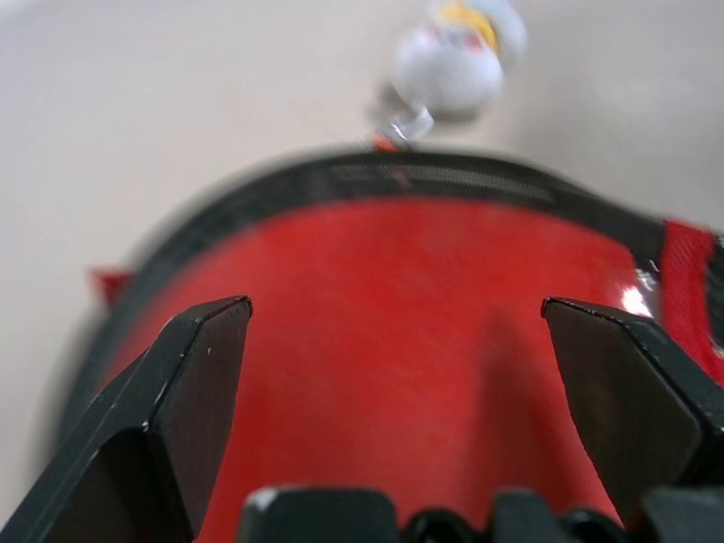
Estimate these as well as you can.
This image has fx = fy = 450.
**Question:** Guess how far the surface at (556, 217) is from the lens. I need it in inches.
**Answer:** 5.8 inches

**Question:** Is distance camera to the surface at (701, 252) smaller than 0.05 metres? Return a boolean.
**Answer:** False

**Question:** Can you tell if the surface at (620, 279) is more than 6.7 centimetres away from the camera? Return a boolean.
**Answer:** True

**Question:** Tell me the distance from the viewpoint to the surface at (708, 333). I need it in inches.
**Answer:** 4.6 inches

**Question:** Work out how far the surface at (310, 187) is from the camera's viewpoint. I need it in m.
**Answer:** 0.167 metres

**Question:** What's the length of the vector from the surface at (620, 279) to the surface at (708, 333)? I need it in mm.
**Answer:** 25 millimetres

